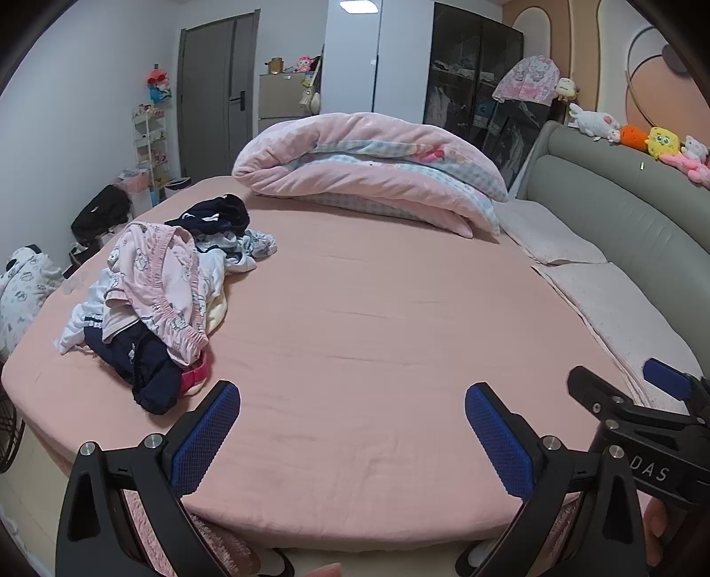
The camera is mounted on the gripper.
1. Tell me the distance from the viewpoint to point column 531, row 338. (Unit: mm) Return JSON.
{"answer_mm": 440}
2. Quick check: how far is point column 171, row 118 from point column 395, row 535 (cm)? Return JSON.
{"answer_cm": 280.5}
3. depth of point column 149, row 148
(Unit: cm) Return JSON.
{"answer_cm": 148.4}
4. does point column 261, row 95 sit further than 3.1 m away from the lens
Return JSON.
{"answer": false}
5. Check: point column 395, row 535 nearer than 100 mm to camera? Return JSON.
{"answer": false}
